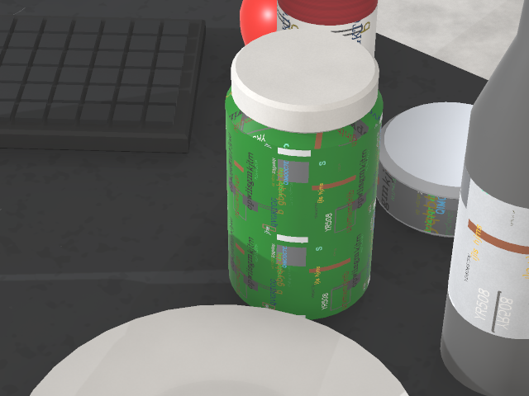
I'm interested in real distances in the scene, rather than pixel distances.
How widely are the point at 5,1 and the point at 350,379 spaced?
421 mm

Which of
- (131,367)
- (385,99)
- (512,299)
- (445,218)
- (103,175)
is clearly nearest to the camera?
(512,299)

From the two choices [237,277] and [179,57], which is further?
[179,57]

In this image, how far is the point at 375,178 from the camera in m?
0.59

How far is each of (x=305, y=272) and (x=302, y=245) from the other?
0.02 metres

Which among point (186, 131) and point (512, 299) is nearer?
point (512, 299)

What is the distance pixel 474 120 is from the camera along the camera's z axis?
1.705 feet

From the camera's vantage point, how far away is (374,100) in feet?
1.85

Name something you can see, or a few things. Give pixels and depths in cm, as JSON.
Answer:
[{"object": "jar", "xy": [302, 171], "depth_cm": 56.0}]

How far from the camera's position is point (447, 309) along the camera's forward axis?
23.18 inches

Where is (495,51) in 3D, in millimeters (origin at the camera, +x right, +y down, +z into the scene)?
(358, -227, 1951)

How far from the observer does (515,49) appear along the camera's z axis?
498mm

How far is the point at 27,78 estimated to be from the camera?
2.502 ft

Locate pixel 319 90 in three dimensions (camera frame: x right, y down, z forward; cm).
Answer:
(2.4, -4.7, 55.2)

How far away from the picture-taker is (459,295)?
1.866 ft

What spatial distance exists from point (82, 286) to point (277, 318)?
10.7 cm

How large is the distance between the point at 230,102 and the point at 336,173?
2.33 inches

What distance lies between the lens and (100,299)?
639mm
